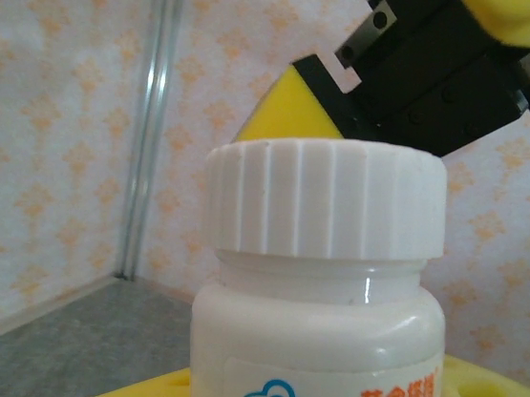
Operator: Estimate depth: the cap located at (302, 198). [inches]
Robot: Around 2 in.
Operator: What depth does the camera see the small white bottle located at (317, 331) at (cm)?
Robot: Around 5 cm.
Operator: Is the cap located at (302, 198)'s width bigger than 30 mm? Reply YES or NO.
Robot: NO.
